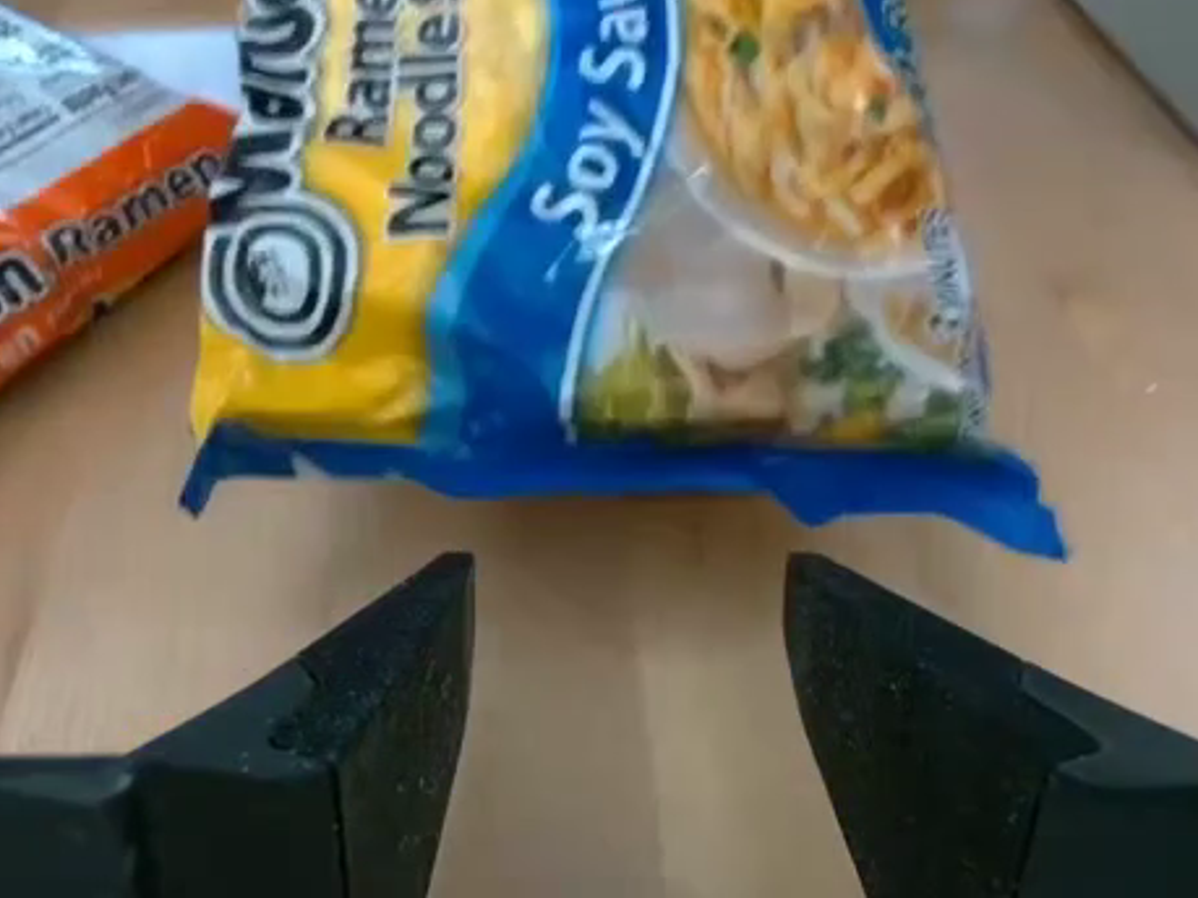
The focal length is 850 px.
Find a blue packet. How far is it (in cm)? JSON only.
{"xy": [593, 220], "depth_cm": 11.2}
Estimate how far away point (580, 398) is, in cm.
10.8
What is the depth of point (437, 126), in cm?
11.5
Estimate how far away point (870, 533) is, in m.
0.14
